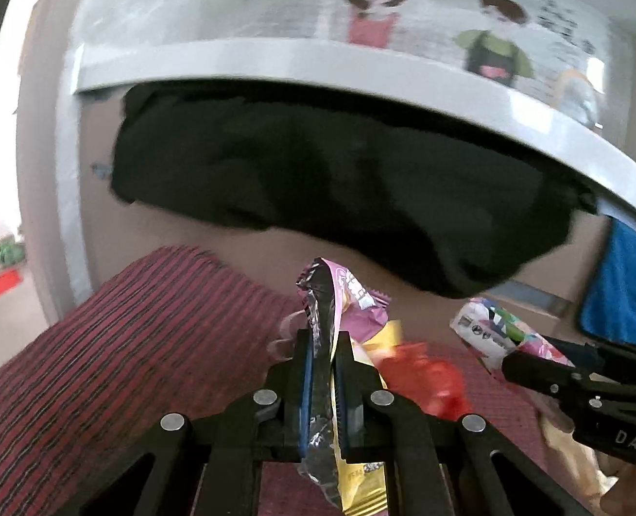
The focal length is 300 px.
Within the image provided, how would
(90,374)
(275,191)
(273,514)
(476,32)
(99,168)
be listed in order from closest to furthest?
1. (273,514)
2. (90,374)
3. (275,191)
4. (99,168)
5. (476,32)

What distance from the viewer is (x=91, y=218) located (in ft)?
1.722

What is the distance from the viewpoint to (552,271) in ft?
0.982

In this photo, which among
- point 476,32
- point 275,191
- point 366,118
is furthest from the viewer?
point 476,32

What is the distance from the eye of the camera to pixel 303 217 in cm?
36.3

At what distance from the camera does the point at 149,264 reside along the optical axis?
37.7 cm

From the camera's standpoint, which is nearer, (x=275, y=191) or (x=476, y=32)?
(x=275, y=191)

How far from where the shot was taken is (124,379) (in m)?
0.232

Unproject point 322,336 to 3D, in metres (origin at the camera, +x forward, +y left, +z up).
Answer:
(0.110, -0.002, -0.029)

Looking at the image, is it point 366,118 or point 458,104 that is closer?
point 458,104

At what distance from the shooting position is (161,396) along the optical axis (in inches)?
9.07

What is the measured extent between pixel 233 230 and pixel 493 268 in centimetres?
34.3

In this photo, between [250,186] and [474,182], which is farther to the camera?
[250,186]

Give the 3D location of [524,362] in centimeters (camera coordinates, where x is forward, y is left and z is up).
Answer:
(12.8, -11.4, -5.8)

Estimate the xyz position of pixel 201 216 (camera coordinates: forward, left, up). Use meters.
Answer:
(0.389, 0.161, 0.057)

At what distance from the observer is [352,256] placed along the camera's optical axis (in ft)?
1.242

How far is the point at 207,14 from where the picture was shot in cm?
63.8

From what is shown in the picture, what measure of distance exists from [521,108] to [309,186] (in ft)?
0.843

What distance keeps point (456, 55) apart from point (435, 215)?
738mm

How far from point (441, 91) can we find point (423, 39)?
0.668m

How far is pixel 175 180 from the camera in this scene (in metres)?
0.370

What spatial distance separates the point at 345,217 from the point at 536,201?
0.710 ft

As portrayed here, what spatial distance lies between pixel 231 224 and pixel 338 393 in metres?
0.349
